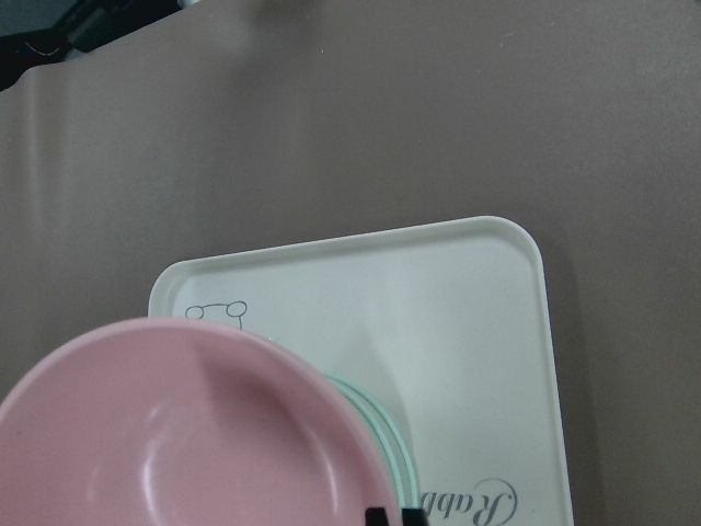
Query: Is the surface at (216, 71) less than 7.5 in from the camera?
a) No
b) Yes
Result: a
Query: Straight-line distance, the surface at (124, 478) to the surface at (343, 175)?
a) 10 in
b) 19 in
Result: a
Query: How far away from the viewer does the surface at (124, 478) sit?
a) 4 in
b) 15 in
c) 31 in
d) 8 in
Result: d
Query: So how far away from us is the surface at (150, 67) in this picture?
a) 19 in
b) 11 in
Result: a
Query: is the surface at (214, 495) further away than 4 in from cam
a) Yes
b) No
Result: a
Query: Depth check: which is nearer the camera, the surface at (624, 480) or the surface at (343, 175)?
a) the surface at (624, 480)
b) the surface at (343, 175)
Result: a
Query: How far away from the viewer does the surface at (468, 46) sit?
a) 7 in
b) 14 in
Result: b
Query: What's the spatial distance between the surface at (624, 480) and the surface at (150, 67)?
a) 11 in
b) 20 in
c) 3 in
d) 6 in
Result: b
